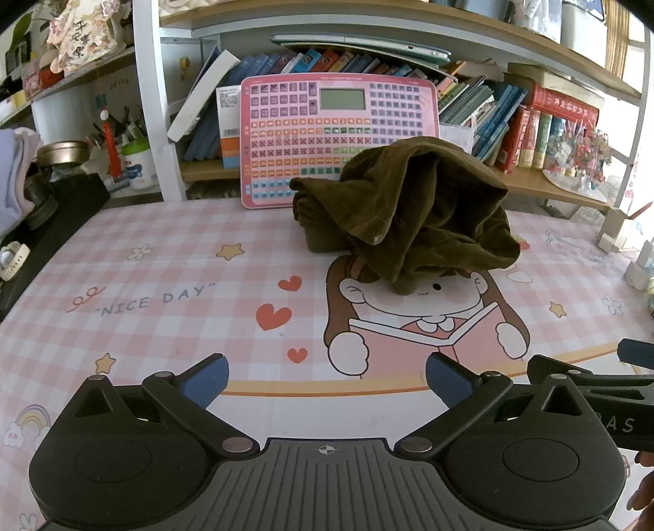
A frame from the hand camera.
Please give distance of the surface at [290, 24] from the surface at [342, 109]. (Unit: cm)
21.1 centimetres.
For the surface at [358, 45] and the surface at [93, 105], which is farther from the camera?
The surface at [93, 105].
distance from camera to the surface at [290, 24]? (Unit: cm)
38.9 centimetres.
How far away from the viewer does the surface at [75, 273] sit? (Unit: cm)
32.8 centimetres.
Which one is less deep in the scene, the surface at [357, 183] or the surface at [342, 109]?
The surface at [357, 183].
